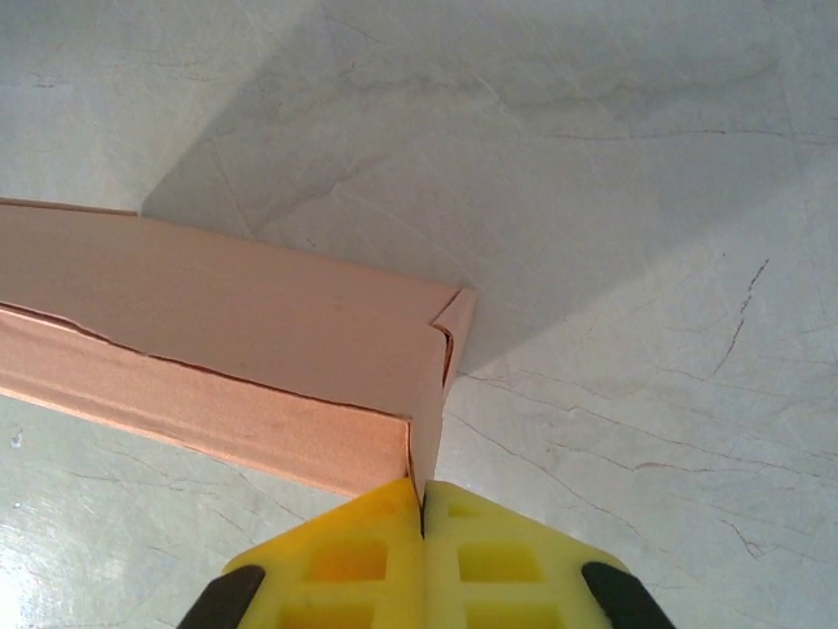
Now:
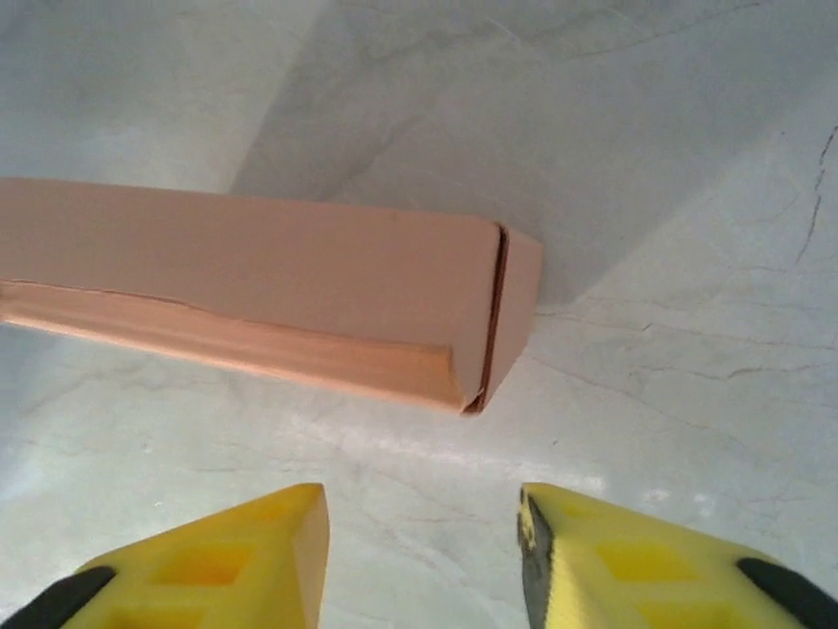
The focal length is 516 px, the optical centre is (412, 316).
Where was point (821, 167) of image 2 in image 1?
[749, 292]
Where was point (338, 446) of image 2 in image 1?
[240, 473]
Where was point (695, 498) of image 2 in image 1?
hidden
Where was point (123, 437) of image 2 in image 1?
out of view
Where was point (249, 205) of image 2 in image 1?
[198, 245]
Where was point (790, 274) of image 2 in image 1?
[706, 383]
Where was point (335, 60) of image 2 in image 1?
[312, 75]
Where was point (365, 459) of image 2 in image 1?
[268, 491]
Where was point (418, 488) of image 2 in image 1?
hidden
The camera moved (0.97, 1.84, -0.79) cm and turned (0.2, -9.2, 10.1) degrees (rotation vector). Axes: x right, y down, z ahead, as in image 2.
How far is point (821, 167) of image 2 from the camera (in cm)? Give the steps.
In image 1: (749, 292)
Lens distortion: small
With the camera's turn undone = (749, 292) rotated by (-0.2, 9.2, -10.1) degrees = (871, 216)
Parallax in x = 871 − 821 = 50 px
Pixels from centre = 871 − 412 = 459 px
Depth = (focal length × move right − pixels from centre × move ahead) ÷ parallax = (516 × 0.97 − 459 × (-0.79)) ÷ 50 = (500.52 − (-362.61)) ÷ 50 = 863.13 ÷ 50 = 17.3 cm
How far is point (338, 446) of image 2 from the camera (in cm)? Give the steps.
In image 1: (240, 473)
Lens distortion: small
With the camera's turn undone = (240, 473) rotated by (-0.2, 9.2, -10.1) degrees = (356, 489)
Parallax in y = 489 − 446 = 43 px
Pixels from centre = 489 − 316 = 173 px
Depth = (focal length × move down − pixels from centre × move ahead) ÷ parallax = (516 × 1.84 − 173 × (-0.79)) ÷ 43 = (949.44 − (-136.67)) ÷ 43 = 1086.11 ÷ 43 = 25.3 cm
